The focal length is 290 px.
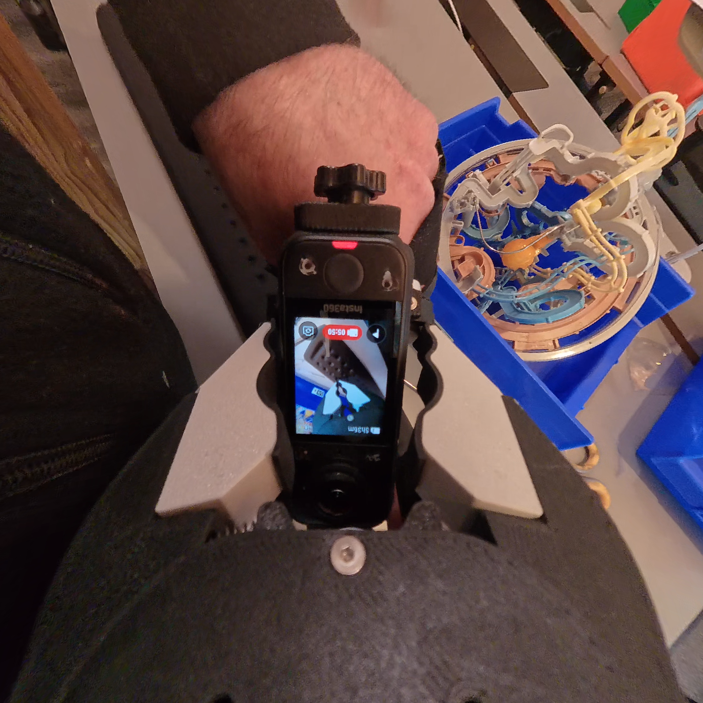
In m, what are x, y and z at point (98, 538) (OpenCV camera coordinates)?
(-0.047, 0.035, 0.055)

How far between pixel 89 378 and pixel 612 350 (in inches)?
16.87

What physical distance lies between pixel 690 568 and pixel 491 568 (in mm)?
472

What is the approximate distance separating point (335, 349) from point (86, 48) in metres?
0.52

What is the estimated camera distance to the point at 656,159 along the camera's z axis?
18.9 centimetres

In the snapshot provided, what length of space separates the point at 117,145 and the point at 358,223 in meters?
0.39

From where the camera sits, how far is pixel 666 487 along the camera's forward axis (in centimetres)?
33.1

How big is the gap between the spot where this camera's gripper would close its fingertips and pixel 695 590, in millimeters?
473

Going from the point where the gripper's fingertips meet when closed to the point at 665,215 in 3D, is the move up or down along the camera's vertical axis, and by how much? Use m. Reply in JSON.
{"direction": "up", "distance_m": 0.207}

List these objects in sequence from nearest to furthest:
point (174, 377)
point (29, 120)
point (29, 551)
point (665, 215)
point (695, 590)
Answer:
1. point (29, 551)
2. point (174, 377)
3. point (695, 590)
4. point (665, 215)
5. point (29, 120)

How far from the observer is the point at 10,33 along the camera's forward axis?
1.773ft

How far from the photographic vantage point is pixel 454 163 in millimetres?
345

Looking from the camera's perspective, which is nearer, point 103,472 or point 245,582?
point 245,582

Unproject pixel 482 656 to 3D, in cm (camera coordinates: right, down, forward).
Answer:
(1.8, 4.1, 4.0)

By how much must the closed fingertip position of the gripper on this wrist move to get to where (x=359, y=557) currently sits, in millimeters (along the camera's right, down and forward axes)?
(1, 51, -101)

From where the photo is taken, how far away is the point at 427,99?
1.454 feet

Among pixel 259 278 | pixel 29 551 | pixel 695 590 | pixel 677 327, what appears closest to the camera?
pixel 29 551

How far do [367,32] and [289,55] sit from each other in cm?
52.2

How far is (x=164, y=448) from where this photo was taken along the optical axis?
0.235 ft

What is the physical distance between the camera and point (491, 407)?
0.09 metres

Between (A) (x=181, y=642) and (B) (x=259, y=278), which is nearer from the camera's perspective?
(A) (x=181, y=642)

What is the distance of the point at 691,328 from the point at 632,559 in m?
0.57

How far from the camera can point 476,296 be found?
0.28 m

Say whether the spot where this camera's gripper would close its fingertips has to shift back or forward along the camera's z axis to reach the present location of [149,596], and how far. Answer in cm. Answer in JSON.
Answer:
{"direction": "back", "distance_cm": 10.8}

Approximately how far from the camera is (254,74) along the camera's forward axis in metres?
0.11

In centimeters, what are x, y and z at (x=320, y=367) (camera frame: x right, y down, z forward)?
(-1.1, 0.6, 10.4)
